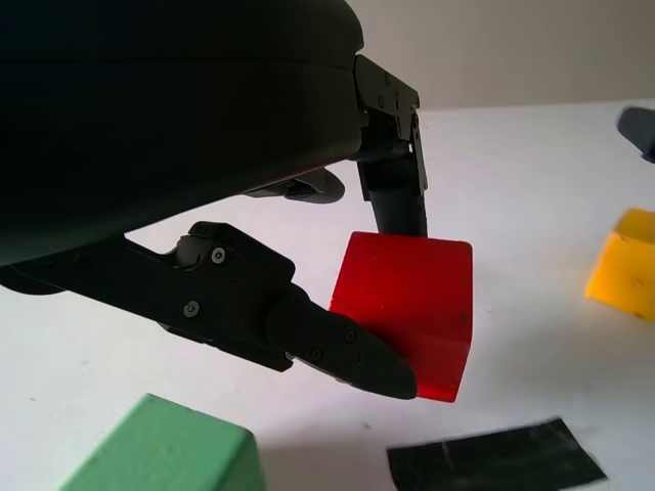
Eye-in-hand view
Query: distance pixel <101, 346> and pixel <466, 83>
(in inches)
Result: 18.0 in
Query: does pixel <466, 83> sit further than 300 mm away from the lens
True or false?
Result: True
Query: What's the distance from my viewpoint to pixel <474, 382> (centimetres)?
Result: 20.1 cm
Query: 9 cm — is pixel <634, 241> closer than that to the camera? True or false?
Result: False
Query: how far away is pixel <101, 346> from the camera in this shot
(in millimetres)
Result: 225 mm
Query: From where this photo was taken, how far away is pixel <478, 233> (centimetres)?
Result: 29.1 cm
